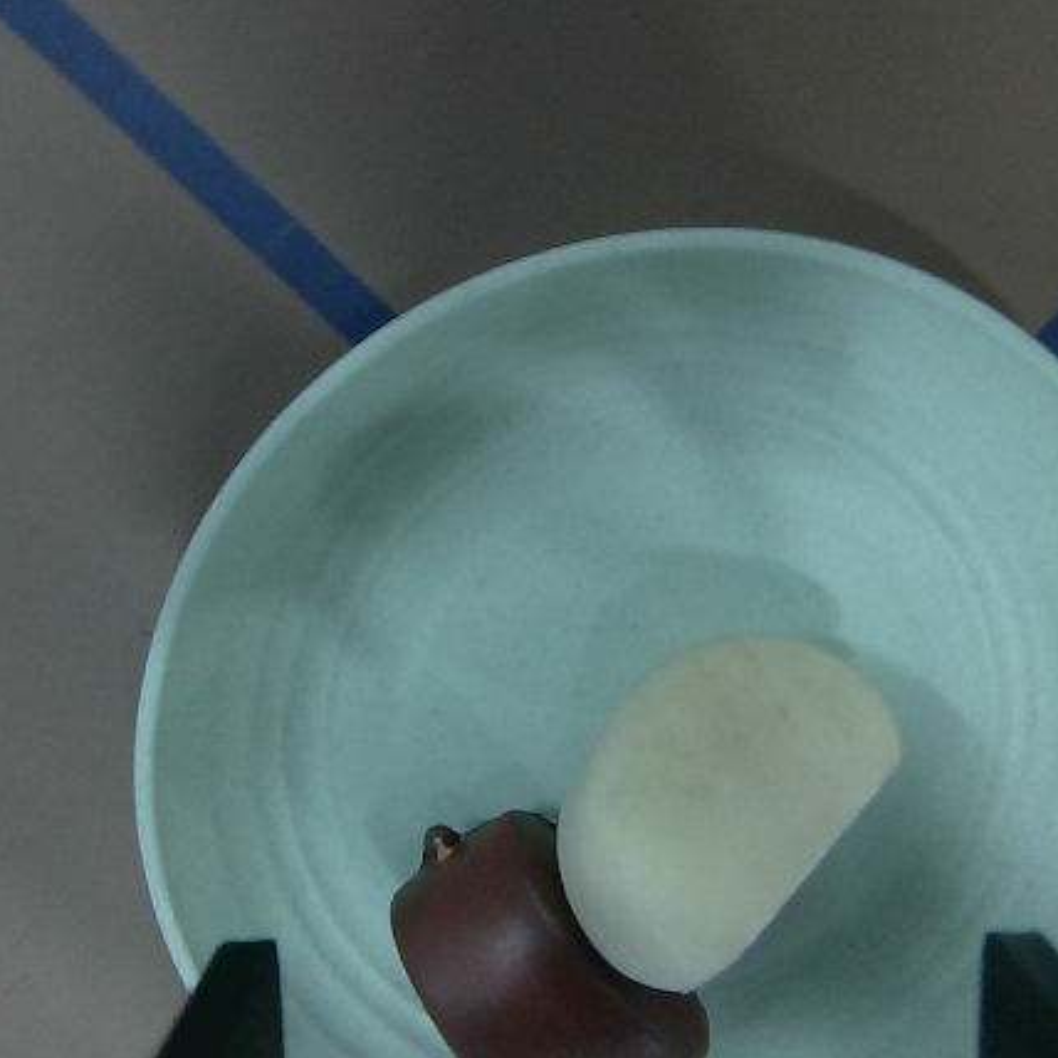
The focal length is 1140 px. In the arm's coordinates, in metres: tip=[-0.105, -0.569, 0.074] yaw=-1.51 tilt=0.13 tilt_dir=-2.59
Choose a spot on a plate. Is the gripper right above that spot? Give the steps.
Plate: pixel (634, 448)
Where the gripper would land: (600, 873)
Offset right in the picture: about 0.012 m
Offset up in the picture: about 0.063 m
Picture right, in the arm's axes = (cos(yaw), sin(yaw)) = (cos(-1.51), sin(-1.51)) = (0.061, -0.998)
Picture up, in the arm's axes = (-sin(yaw), cos(yaw)) = (0.998, 0.061)
Move = offset right * picture right + offset up * picture up = 0.012 * (0.061, -0.998) + 0.063 * (0.998, 0.061) = (0.064, -0.008) m
Goal = tip + move = (-0.105, -0.569) + (0.064, -0.008) = (-0.041, -0.577) m
Length of the move = sqrt(0.064^2 + (-0.008)^2) = 0.064 m
Lined up (within 0.02 m)? 0.064 >= 0.02, so no
